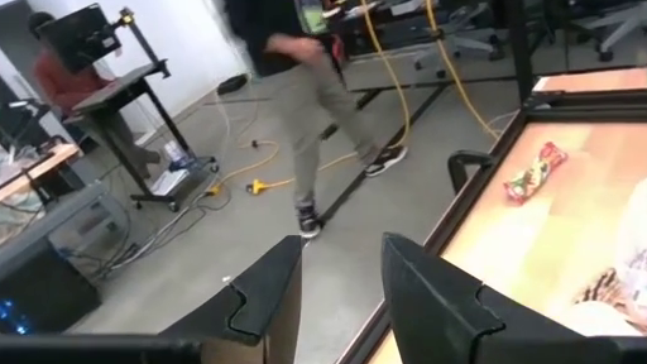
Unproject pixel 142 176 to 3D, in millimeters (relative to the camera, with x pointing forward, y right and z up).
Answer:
(3378, -1537, 48)

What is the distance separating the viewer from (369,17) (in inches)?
100.59

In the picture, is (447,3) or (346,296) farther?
(447,3)

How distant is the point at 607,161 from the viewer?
2.060 ft

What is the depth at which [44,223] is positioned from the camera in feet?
9.029

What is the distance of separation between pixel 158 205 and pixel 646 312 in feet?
12.006

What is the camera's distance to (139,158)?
3.394 metres

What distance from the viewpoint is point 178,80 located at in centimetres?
473.9

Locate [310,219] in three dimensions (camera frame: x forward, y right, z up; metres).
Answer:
(2.451, -0.085, -0.224)

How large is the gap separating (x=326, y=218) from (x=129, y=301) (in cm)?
137.6

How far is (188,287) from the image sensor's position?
243.2cm

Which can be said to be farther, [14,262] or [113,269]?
[113,269]

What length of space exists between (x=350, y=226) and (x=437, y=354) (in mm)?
2257

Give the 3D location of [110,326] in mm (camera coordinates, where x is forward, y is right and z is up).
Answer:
(2398, -1293, -877)

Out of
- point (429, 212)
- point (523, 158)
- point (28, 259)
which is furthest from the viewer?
point (28, 259)

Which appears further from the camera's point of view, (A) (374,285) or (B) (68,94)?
(B) (68,94)

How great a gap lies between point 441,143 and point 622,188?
7.100 ft

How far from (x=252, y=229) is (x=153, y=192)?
3.900 ft

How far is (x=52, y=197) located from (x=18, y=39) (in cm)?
195.2

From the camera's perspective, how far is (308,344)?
5.729 ft

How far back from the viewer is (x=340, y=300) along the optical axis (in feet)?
6.190

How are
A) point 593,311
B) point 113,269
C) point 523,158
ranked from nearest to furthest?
point 593,311 < point 523,158 < point 113,269

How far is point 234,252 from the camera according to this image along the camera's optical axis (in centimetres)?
255.6
